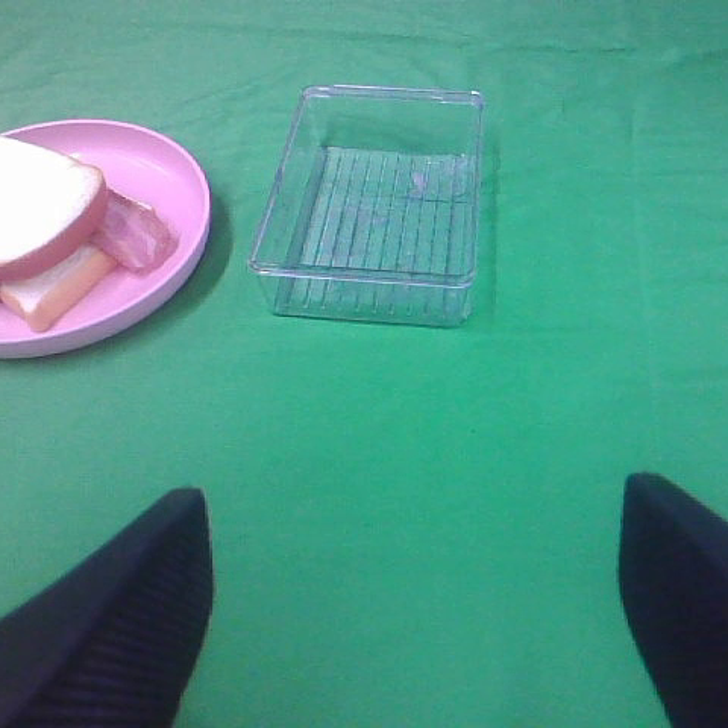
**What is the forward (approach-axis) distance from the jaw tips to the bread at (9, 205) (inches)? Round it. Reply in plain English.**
The bread at (9, 205) lies ahead of the gripper tips, along the gripper axis, by 14 inches.

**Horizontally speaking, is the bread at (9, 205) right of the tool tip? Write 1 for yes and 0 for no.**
0

